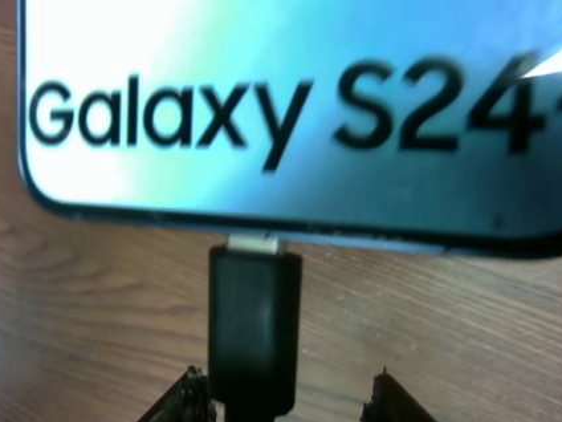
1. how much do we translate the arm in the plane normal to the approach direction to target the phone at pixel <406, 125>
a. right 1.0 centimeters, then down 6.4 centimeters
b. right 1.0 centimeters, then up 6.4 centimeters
b
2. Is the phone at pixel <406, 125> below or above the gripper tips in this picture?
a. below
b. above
b
